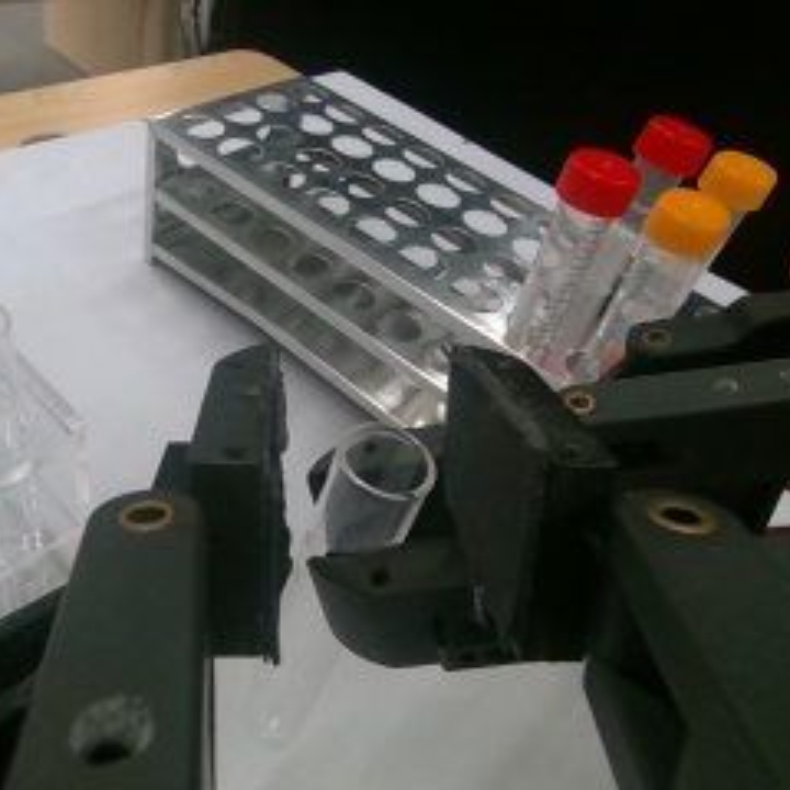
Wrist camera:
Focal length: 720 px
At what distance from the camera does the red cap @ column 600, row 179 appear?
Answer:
roughly 19.3 cm
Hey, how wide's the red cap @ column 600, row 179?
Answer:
roughly 2.0 cm
